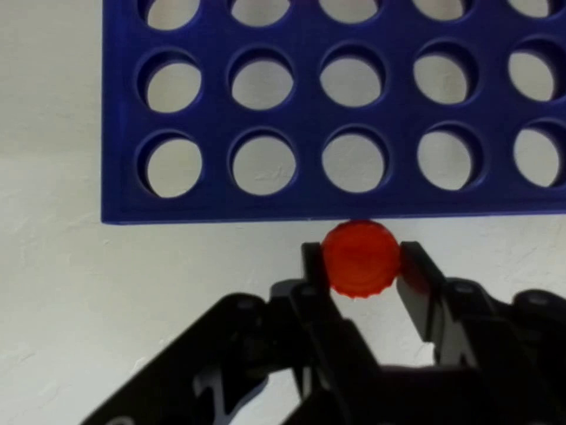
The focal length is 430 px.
which one is more distant the point at (454, 130) or the point at (542, 248) Answer: The point at (542, 248).
i need the depth for the point at (112, 98) Answer: 16.2 cm.
Give me the depth of the point at (425, 281). Answer: 13.6 cm.
What's the camera's distance to the point at (192, 386)? Answer: 9.1 cm.
